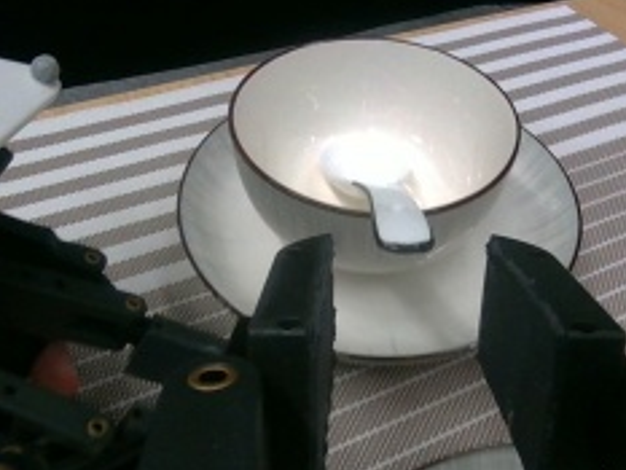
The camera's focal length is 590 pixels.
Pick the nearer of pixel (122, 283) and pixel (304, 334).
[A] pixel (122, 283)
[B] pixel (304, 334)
[B]
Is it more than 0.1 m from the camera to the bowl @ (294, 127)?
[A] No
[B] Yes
[B]
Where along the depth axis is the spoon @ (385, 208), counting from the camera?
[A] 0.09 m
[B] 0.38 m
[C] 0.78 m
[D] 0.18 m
[D]
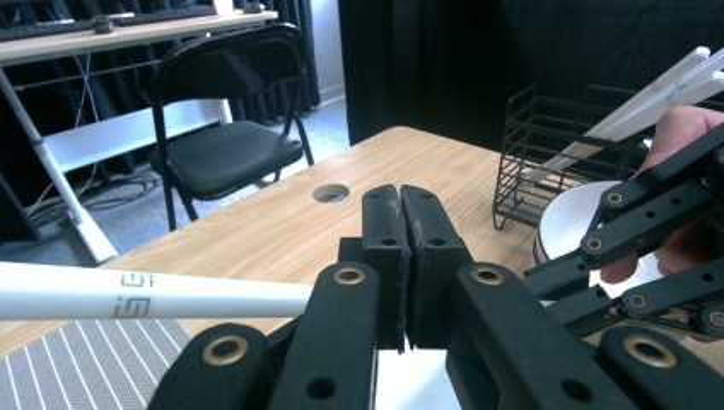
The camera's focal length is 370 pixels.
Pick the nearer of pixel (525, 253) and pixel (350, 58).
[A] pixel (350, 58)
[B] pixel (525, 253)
[B]
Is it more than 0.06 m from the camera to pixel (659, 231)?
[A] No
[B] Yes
[B]
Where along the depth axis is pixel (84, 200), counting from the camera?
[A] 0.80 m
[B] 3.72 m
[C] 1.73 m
[C]
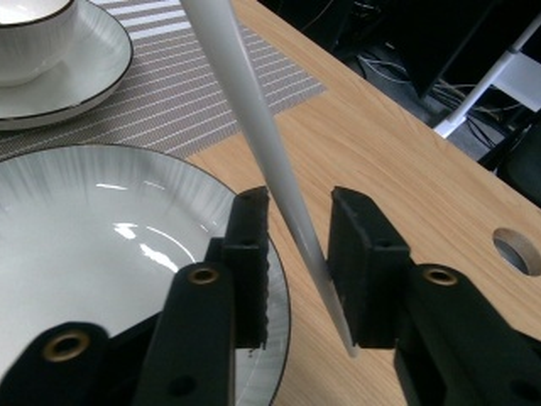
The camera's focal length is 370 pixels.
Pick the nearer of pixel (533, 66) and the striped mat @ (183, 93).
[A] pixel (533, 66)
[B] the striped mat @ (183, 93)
[B]
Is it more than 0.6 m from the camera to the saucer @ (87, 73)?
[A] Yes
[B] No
[B]
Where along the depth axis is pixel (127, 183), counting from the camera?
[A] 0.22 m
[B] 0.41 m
[A]
